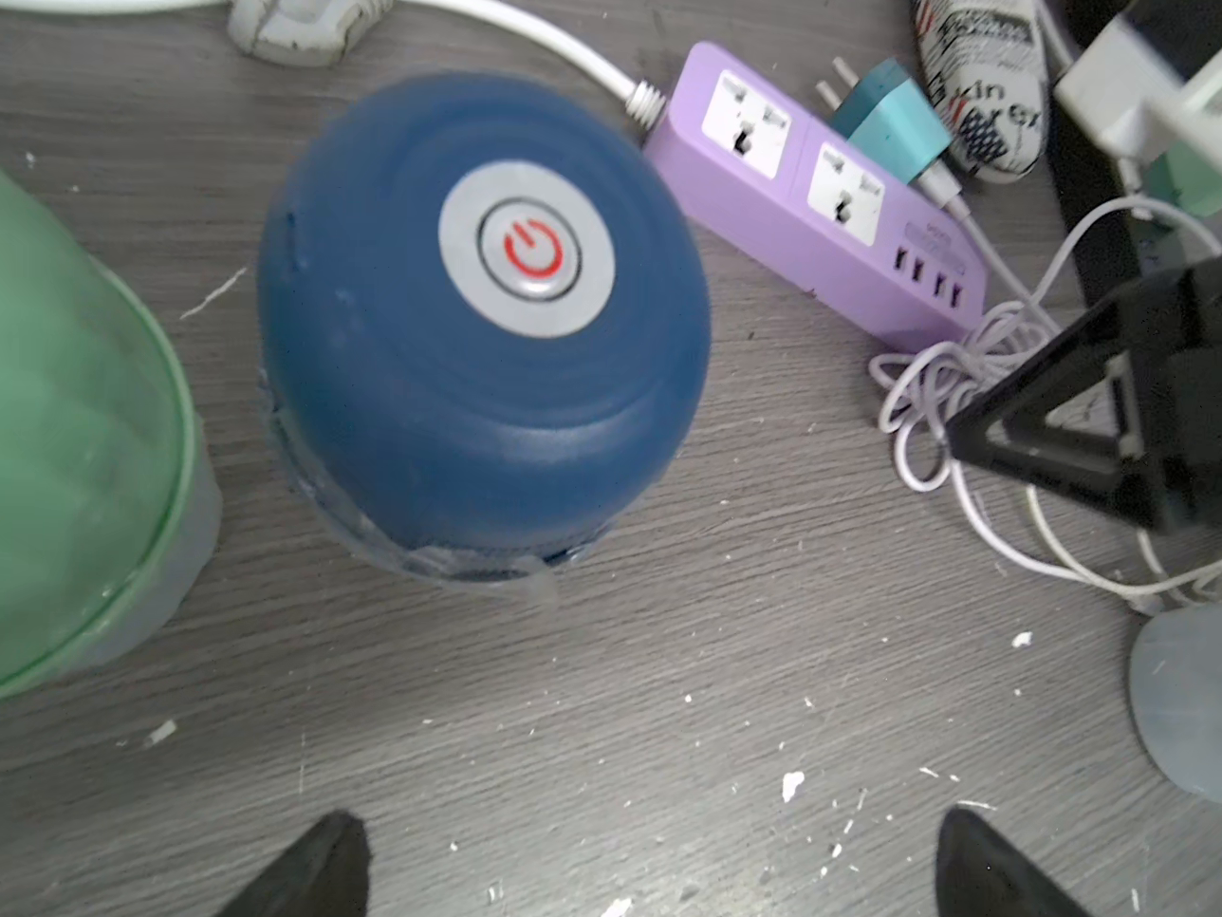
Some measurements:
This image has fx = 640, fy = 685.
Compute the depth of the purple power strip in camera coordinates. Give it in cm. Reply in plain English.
Its depth is about 24.3 centimetres.
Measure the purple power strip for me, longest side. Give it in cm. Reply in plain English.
15.2 centimetres, roughly.
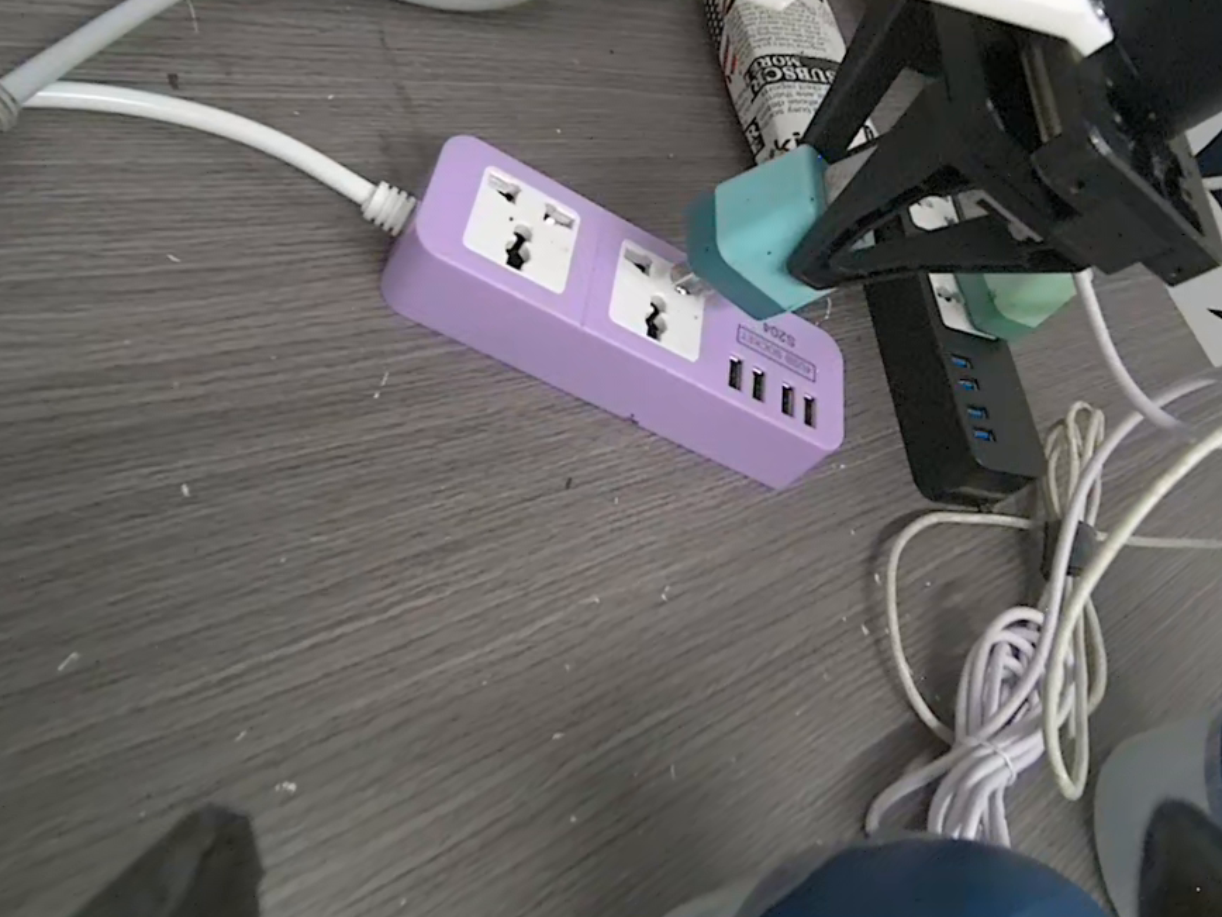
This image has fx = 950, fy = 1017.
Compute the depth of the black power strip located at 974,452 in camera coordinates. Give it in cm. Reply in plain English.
Its depth is about 37.0 centimetres.
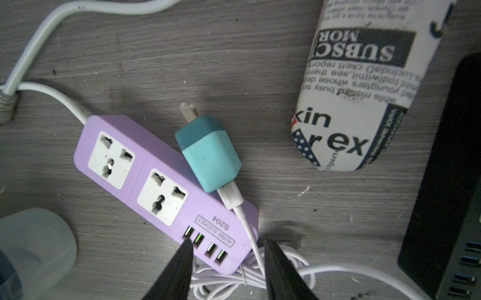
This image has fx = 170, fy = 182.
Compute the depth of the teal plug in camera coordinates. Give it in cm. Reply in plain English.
Its depth is about 10.7 centimetres.
